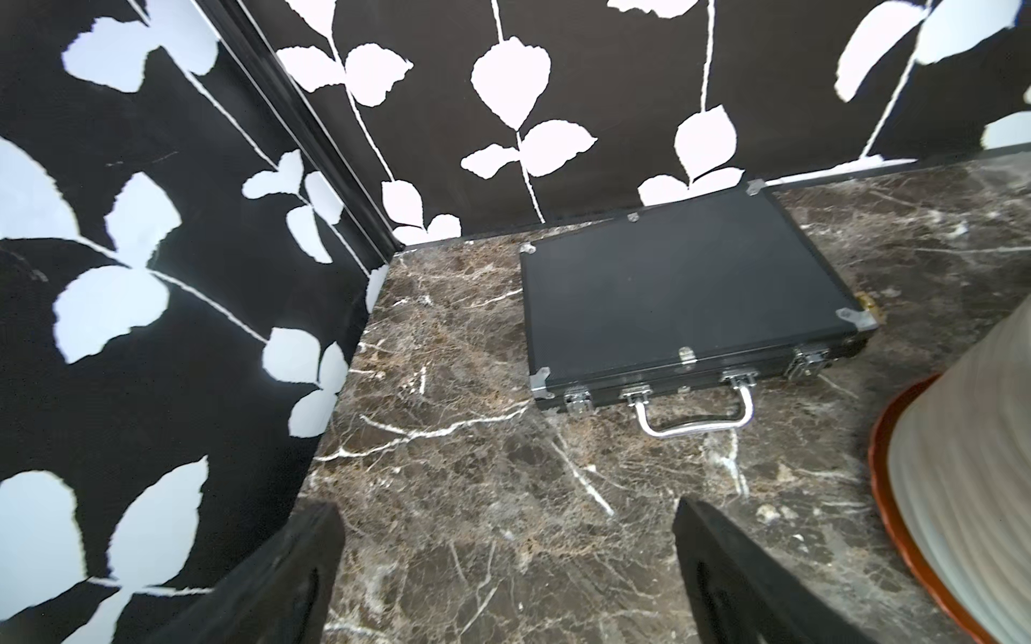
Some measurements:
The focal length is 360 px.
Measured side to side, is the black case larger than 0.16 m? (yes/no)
yes

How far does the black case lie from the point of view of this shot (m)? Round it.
0.37

